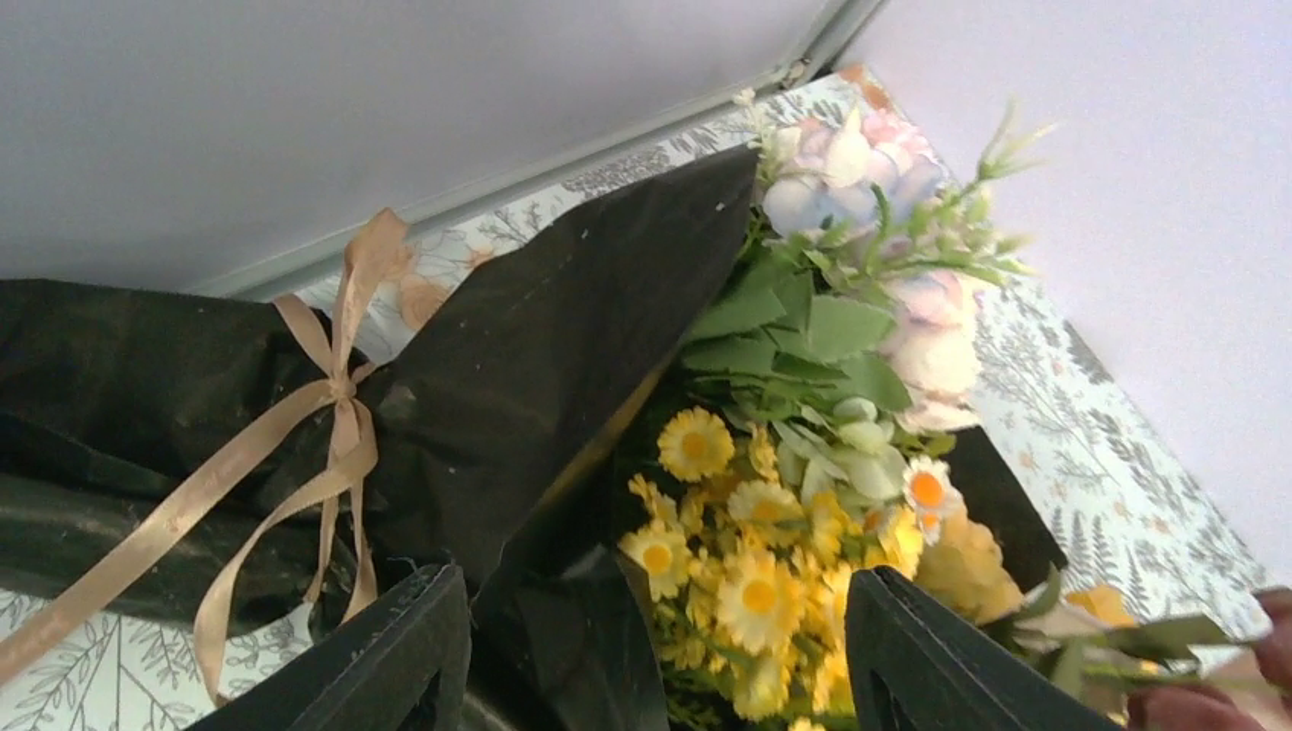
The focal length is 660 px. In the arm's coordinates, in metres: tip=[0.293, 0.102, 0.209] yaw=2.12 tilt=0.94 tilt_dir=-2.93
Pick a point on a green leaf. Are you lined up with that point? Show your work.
Green leaf: at (849, 326)
Where the gripper would land if lowered straight down: (451, 643)
Offset right in the image ≈ 0.084 m
Offset up in the image ≈ 0.085 m
Image right, in the arm's axes = (cos(yaw), sin(yaw)) = (cos(2.12), sin(2.12)) = (-0.522, 0.853)
Image up, in the arm's axes = (-sin(yaw), cos(yaw)) = (-0.853, -0.522)
Move = offset right × image right + offset up × image up = 0.084 × (-0.522, 0.853) + 0.085 × (-0.853, -0.522) = (-0.116, 0.027) m
Goal = tip + move = (0.293, 0.102) + (-0.116, 0.027) = (0.177, 0.129) m
Length of the move = √((-0.116)² + 0.027²) = 0.119 m
Lined up (within 0.02 m)? 0.119 ≥ 0.02, so no
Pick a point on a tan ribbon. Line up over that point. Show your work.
Tan ribbon: at (127, 562)
Where the gripper would land if lowered straight down: (451, 643)
Offset right in the image ≈ -0.101 m
Offset up in the image ≈ 0.017 m
Image right, in the arm's axes = (cos(yaw), sin(yaw)) = (cos(2.12), sin(2.12)) = (-0.522, 0.853)
Image up, in the arm's axes = (-sin(yaw), cos(yaw)) = (-0.853, -0.522)
Move = offset right × image right + offset up × image up = -0.101 × (-0.522, 0.853) + 0.017 × (-0.853, -0.522) = (0.038, -0.095) m
Goal = tip + move = (0.293, 0.102) + (0.038, -0.095) = (0.331, 0.007) m
Length of the move = √(0.038² + (-0.095)²) = 0.102 m
Lined up to begin with (within 0.02 m)? 0.102 ≥ 0.02, so no
